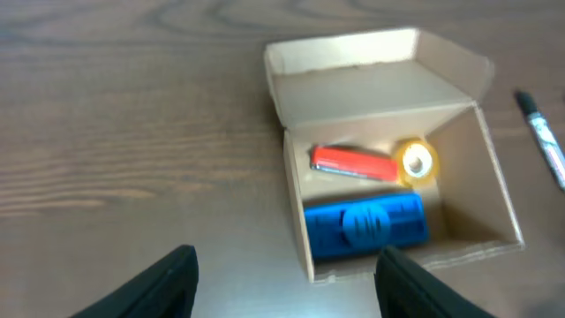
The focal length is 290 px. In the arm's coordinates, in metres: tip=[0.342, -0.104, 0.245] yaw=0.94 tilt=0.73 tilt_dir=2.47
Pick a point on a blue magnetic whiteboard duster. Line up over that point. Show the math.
Blue magnetic whiteboard duster: pixel (354, 226)
Going straight down, the gripper lands at: (273, 244)
Offset right in the image ~ 0.087 m
Offset up in the image ~ 0.020 m
Image right, in the arm's axes = (cos(yaw), sin(yaw)) = (cos(0.94), sin(0.94)) = (0.590, 0.808)
Image up, in the arm's axes = (-sin(yaw), cos(yaw)) = (-0.808, 0.590)
Move = offset right * image right + offset up * image up = 0.087 * (0.590, 0.808) + 0.020 * (-0.808, 0.590) = (0.035, 0.082) m
Goal = tip + move = (0.342, -0.104) + (0.035, 0.082) = (0.377, -0.022) m
Length of the move = sqrt(0.035**2 + 0.082**2) = 0.089 m
Lined up before the move (within 0.02 m)? 0.089 >= 0.02, so no
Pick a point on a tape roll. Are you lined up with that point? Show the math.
Tape roll: pixel (415, 155)
Going straight down, the gripper lands at: (273, 244)
Offset right in the image ~ 0.170 m
Offset up in the image ~ 0.106 m
Image right, in the arm's axes = (cos(yaw), sin(yaw)) = (cos(0.94), sin(0.94)) = (0.590, 0.808)
Image up, in the arm's axes = (-sin(yaw), cos(yaw)) = (-0.808, 0.590)
Move = offset right * image right + offset up * image up = 0.170 * (0.590, 0.808) + 0.106 * (-0.808, 0.590) = (0.015, 0.200) m
Goal = tip + move = (0.342, -0.104) + (0.015, 0.200) = (0.357, 0.096) m
Length of the move = sqrt(0.015**2 + 0.200**2) = 0.201 m
Lined up (within 0.02 m)? 0.201 >= 0.02, so no
